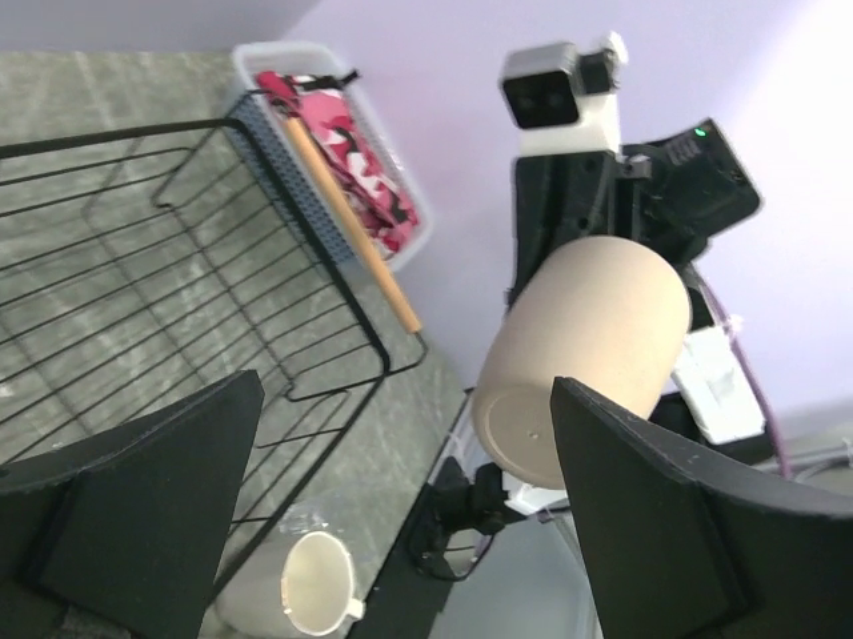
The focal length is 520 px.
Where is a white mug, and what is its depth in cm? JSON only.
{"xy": [268, 606], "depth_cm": 43.1}
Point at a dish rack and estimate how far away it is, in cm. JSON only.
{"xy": [164, 272], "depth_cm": 56.6}
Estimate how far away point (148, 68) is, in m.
0.650
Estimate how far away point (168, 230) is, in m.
0.590
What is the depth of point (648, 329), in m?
0.203
